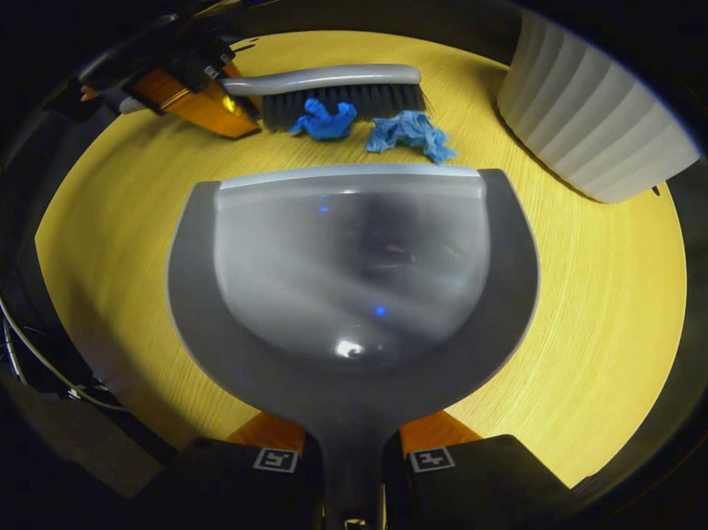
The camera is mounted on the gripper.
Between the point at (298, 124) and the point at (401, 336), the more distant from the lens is the point at (298, 124).
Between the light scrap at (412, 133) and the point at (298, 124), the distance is 9.0 centimetres.
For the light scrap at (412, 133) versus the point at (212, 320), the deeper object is the light scrap at (412, 133).
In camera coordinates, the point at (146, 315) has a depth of 15.5 centimetres.
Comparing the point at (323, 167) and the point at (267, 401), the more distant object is the point at (323, 167).
